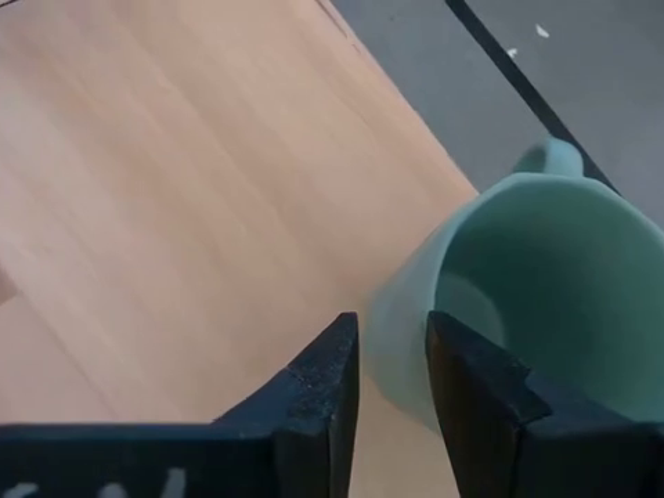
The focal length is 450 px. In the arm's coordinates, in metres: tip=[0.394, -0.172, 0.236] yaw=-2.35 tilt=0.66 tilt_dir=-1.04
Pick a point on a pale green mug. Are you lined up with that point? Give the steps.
Pale green mug: pixel (552, 318)
Spot straight below the gripper: (333, 350)
Offset right in the picture ≈ 0.090 m
Offset up in the picture ≈ 0.013 m
Picture right, in the arm's axes = (cos(yaw), sin(yaw)) = (cos(-2.35), sin(-2.35)) = (-0.703, -0.711)
Picture up, in the arm's axes = (-sin(yaw), cos(yaw)) = (0.711, -0.703)
Move = offset right × picture right + offset up × picture up = 0.090 × (-0.703, -0.711) + 0.013 × (0.711, -0.703) = (-0.054, -0.073) m
Goal = tip + move = (0.394, -0.172) + (-0.054, -0.073) = (0.340, -0.245) m
Length of the move = √((-0.054)² + (-0.073)²) = 0.091 m
Lined up (within 0.02 m)? 0.091 ≥ 0.02, so no
